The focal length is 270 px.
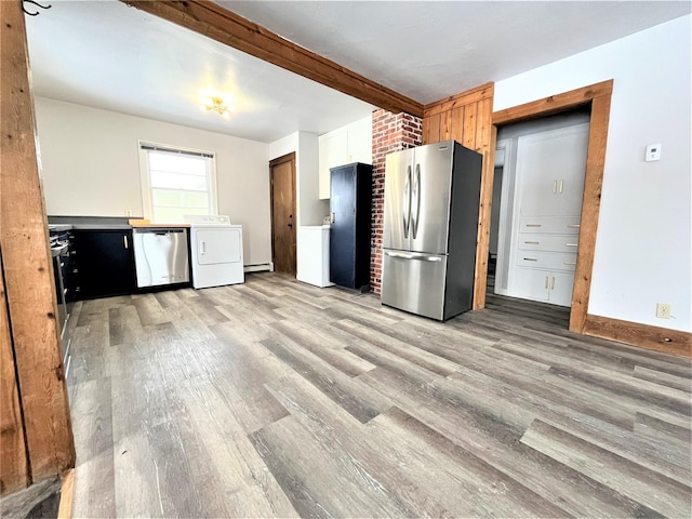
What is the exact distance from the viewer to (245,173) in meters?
5.18

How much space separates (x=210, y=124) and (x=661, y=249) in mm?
5553

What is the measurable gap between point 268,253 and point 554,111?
4.87 metres

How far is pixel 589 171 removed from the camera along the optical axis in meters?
2.41

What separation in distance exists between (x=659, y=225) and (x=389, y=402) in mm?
2534

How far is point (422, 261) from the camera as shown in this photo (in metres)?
2.83

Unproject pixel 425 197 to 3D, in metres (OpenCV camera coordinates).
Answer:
(0.80, -0.63, 2.74)

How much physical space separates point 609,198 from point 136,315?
15.2ft

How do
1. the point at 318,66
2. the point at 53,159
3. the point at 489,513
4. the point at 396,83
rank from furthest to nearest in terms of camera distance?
the point at 53,159 → the point at 396,83 → the point at 318,66 → the point at 489,513

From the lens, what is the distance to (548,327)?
8.75ft

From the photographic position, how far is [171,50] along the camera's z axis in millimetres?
2422

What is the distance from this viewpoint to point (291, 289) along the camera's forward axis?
4.09 meters

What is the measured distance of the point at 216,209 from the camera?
4.91 metres

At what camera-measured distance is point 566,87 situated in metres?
2.48

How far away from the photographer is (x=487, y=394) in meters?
1.59

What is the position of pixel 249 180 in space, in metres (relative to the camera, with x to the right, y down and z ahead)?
(-1.87, -1.53, 5.23)

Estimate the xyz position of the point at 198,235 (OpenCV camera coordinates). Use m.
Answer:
(-2.16, -0.36, 3.97)

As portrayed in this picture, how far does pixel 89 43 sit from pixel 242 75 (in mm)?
1238

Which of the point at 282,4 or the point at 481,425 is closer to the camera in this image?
the point at 481,425

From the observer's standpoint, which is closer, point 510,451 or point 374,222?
point 510,451

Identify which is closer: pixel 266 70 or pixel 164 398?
pixel 164 398

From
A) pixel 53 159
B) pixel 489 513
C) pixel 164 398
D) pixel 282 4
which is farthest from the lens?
pixel 53 159

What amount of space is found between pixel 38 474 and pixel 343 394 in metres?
1.27
